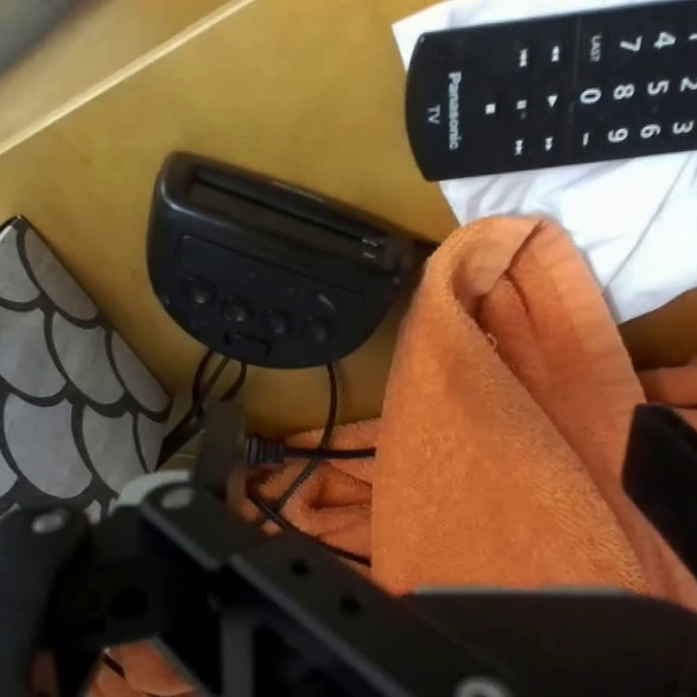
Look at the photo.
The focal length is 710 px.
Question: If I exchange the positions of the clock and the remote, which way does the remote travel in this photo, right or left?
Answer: left

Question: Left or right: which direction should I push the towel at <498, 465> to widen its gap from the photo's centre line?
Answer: right

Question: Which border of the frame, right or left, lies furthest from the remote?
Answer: left

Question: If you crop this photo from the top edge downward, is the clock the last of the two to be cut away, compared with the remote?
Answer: yes

